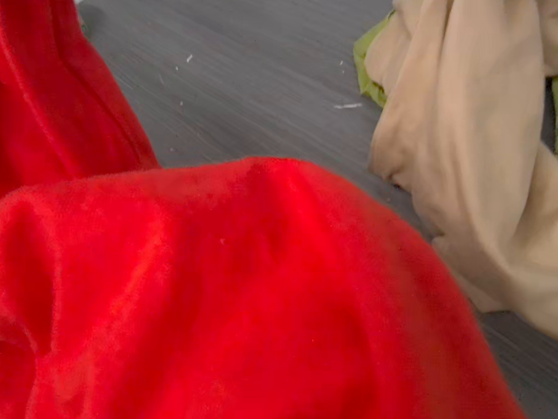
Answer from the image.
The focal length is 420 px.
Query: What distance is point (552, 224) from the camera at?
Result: ~7.9 inches
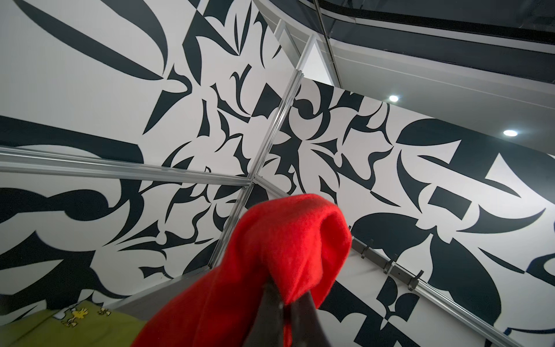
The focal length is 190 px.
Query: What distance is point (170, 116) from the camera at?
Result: ~20.8 inches
